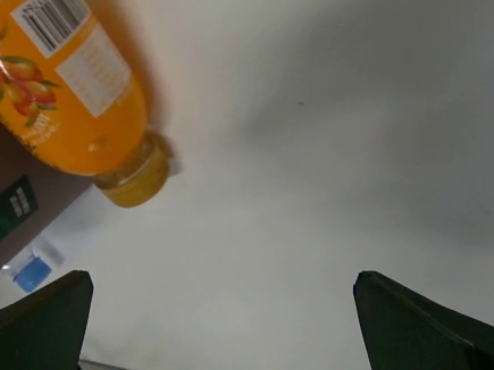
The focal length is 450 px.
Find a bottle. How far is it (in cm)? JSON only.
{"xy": [24, 42], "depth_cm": 16.7}
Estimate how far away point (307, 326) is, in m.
0.292
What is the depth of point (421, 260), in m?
0.206
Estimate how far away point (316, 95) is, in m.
0.182
